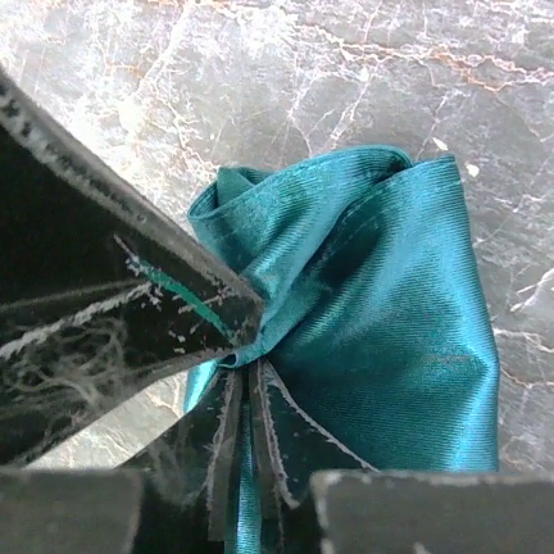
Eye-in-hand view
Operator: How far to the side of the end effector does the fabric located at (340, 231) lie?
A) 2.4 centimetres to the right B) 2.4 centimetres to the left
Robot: A
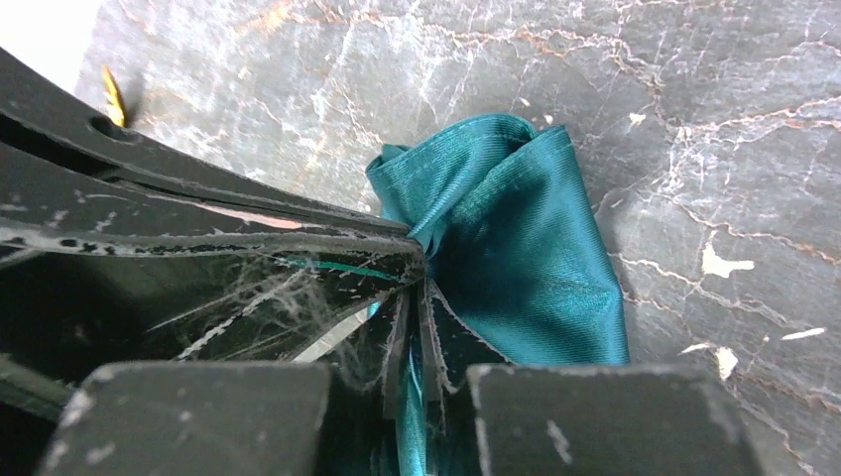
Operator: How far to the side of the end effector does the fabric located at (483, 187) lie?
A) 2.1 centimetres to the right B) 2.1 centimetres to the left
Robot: A
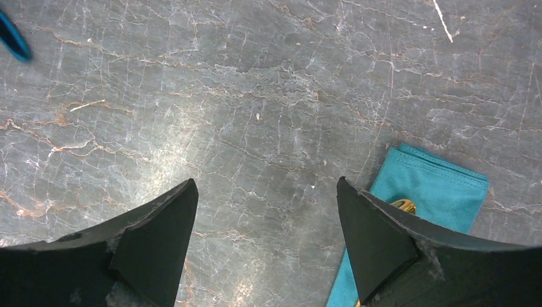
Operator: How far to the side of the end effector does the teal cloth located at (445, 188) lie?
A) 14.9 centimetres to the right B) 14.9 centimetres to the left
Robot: A
